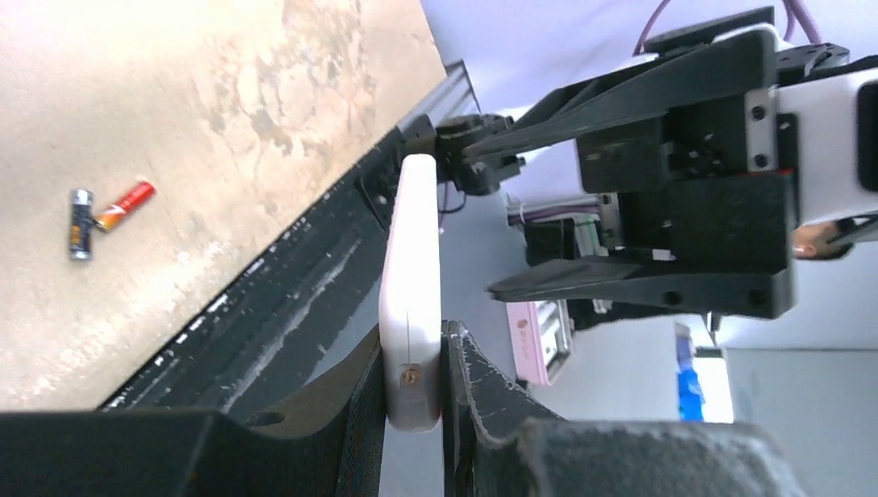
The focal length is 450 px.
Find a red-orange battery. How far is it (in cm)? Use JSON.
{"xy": [141, 192], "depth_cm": 29.2}
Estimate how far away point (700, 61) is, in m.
0.17
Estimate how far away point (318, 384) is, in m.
0.09
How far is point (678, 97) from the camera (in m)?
0.18
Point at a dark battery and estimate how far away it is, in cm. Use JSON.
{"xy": [81, 197], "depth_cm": 26.4}
